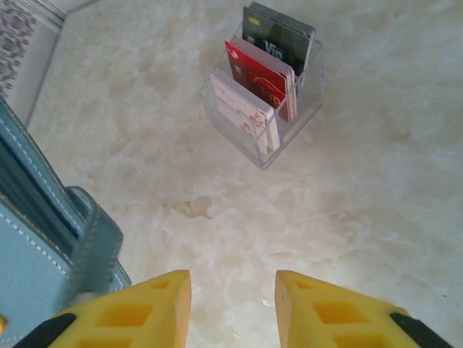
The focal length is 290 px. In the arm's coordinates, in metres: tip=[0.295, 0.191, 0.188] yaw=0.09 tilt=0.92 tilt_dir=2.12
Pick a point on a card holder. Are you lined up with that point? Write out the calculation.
Card holder: at (43, 239)
Where the gripper would land, going straight down: (339, 280)
Gap right in the picture ≈ -0.056 m
Gap up in the picture ≈ 0.014 m
Picture right, in the arm's axes = (cos(yaw), sin(yaw)) = (cos(0.09), sin(0.09)) = (0.996, 0.090)
Picture up, in the arm's axes = (-sin(yaw), cos(yaw)) = (-0.090, 0.996)
Move = gap right * picture right + gap up * picture up = -0.056 * (0.996, 0.090) + 0.014 * (-0.090, 0.996) = (-0.057, 0.009) m
Target = tip + move = (0.295, 0.191) + (-0.057, 0.009) = (0.238, 0.200) m
Distance to move = sqrt((-0.057)^2 + 0.009^2) = 0.058 m
Lined up (within 0.02 m)? 0.058 >= 0.02, so no
